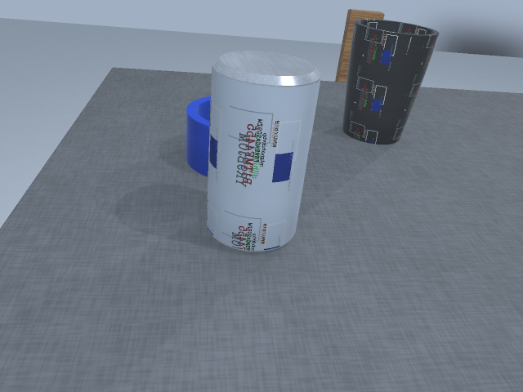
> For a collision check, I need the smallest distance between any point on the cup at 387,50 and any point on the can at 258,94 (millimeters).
181
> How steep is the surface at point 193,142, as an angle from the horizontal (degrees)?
90
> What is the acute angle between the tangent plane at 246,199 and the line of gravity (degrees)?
0
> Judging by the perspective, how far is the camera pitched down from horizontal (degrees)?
31
